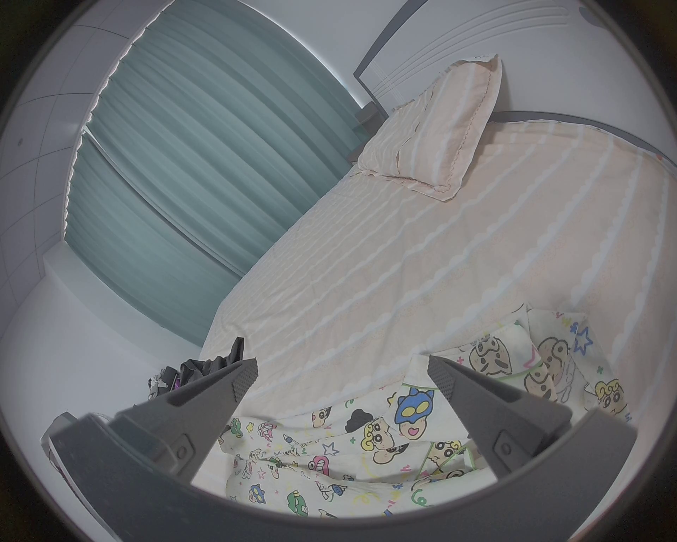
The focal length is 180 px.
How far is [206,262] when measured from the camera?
1.525 meters

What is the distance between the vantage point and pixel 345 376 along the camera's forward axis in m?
0.257

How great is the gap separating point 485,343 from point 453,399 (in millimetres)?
143

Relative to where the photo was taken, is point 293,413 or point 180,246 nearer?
point 293,413

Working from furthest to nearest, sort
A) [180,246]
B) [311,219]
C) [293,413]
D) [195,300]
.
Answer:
[195,300] > [180,246] > [311,219] > [293,413]

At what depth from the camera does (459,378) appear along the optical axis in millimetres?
61

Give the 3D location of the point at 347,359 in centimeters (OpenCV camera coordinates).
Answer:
(1.5, 13.9, 27.5)

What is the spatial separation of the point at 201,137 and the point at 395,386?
177.4 cm

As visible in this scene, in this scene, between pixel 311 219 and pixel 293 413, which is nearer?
pixel 293 413

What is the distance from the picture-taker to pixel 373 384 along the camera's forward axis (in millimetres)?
220

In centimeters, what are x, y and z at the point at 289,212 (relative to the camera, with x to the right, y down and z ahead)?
(-40.5, -48.3, 144.8)

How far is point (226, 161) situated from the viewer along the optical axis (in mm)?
1129

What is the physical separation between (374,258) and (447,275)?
0.547 feet

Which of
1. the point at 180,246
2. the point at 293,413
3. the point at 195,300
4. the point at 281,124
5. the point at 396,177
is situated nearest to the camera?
the point at 293,413

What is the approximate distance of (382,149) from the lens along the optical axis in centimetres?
57.6

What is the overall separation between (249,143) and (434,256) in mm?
1482

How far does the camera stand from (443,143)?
0.321 metres

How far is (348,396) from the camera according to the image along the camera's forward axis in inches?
9.17

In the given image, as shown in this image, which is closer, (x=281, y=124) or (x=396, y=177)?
(x=396, y=177)

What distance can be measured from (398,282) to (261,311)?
1.791 ft

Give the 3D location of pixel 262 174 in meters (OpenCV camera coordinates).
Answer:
(-0.583, -0.744, 1.246)

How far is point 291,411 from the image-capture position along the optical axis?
277mm

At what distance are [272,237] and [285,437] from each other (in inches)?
59.12
